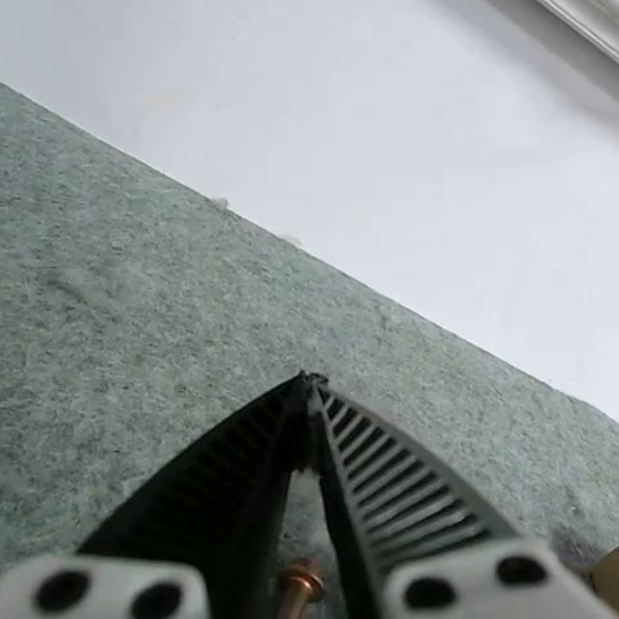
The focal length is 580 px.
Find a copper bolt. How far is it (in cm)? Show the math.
Location: (302, 587)
Endpoints: (281, 588), (323, 588)
Span in pixels = 323 − 281 = 42 px
Actual span ≈ 1.7 cm
Distance from the camera = focal length × actual span / span in pixels = 580 × 1.7 / 42 = 23.5 cm
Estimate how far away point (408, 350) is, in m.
0.449
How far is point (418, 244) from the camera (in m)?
0.474
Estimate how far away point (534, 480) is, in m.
0.409
